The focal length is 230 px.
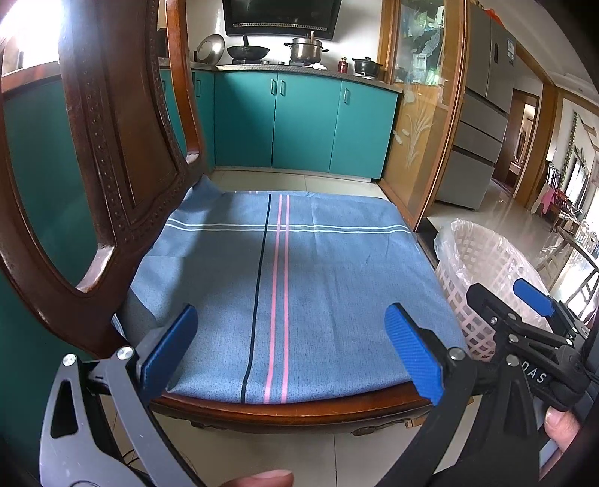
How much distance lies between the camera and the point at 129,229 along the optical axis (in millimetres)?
195

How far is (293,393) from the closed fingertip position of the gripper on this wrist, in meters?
0.104

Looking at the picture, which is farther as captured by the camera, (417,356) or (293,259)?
(293,259)

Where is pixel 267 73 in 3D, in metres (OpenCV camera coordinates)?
(-0.144, -1.067, 1.180)

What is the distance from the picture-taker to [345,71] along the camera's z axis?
1.486 metres

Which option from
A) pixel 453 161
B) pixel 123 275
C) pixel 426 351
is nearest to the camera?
pixel 426 351

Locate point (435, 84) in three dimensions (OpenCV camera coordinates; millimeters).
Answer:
(810, -873, 869)

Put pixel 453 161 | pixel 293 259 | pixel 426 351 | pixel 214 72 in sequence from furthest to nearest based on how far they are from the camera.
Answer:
pixel 453 161, pixel 214 72, pixel 293 259, pixel 426 351

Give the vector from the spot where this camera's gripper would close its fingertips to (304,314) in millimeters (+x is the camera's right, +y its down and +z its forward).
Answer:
(15, 47, 118)

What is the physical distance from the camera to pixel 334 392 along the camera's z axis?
0.561ft

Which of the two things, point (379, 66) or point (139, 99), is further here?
point (379, 66)

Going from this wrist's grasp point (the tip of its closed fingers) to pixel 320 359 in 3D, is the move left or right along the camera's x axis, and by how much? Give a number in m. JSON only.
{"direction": "right", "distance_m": 0.030}

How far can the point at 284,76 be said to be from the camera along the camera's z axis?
47.06 inches

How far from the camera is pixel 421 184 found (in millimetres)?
1125

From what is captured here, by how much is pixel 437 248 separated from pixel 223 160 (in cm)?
155.0

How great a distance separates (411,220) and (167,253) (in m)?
1.296

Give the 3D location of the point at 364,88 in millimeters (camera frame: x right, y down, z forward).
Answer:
(495, -1015, 1234)

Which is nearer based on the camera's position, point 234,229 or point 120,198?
point 120,198

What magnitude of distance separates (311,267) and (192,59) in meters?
1.787

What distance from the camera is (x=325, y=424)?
0.168m

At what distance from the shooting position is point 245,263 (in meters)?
0.308

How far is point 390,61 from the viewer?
1310mm

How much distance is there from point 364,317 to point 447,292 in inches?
6.03

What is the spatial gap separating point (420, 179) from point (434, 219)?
15.81 inches

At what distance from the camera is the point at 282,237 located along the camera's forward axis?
358 millimetres

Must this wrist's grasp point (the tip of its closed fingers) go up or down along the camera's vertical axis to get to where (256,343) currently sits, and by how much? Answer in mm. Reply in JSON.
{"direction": "down", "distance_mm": 68}

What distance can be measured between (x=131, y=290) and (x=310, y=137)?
4.971 ft
